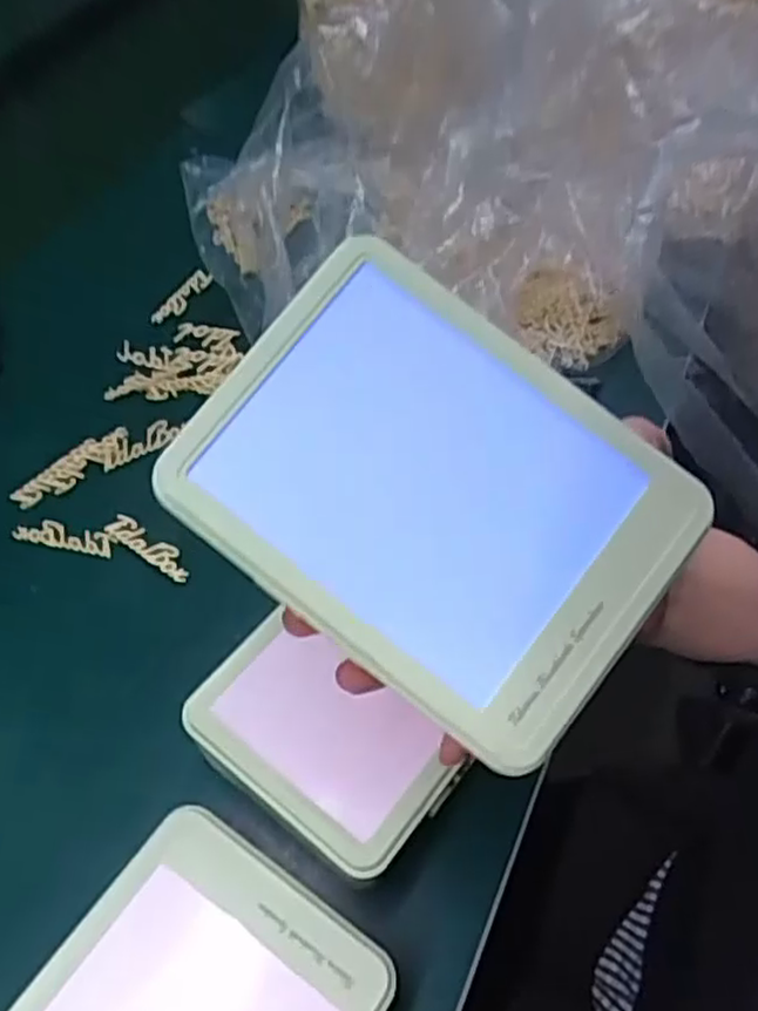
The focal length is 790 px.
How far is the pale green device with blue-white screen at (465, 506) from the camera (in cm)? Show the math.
Edges: (247, 353), (626, 649)
Actual size ≈ 14.2 cm
Size in the image = sqrt((626 - 247)^2 + (649 - 353)^2) = 481 px
Distance = focal length * actual size / size in the image = 790 * 14.2 / 481 = 23.3 cm
